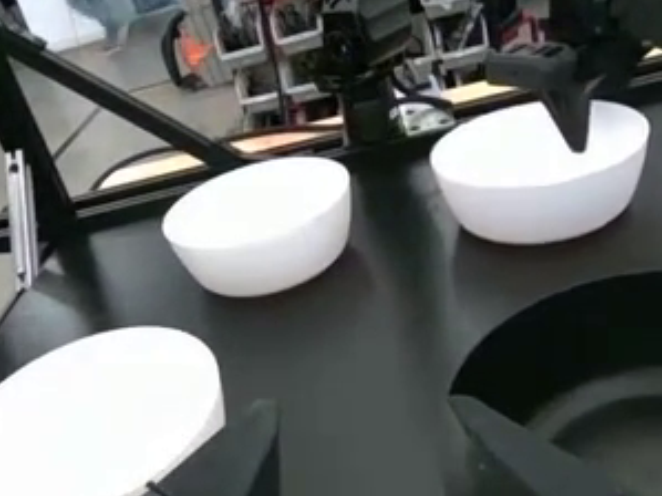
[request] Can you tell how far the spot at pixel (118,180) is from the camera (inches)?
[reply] Approximately 34.3 in.
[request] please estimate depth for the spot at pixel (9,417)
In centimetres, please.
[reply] It's 41.5 cm away.
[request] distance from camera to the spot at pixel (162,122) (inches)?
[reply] The camera is 29.2 in from the spot at pixel (162,122).
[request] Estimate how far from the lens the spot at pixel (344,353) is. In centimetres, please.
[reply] Roughly 48.0 cm from the viewpoint.
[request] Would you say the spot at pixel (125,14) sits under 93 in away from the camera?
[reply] Nope.
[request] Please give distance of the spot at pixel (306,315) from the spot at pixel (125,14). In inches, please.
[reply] Roughly 198.0 in.
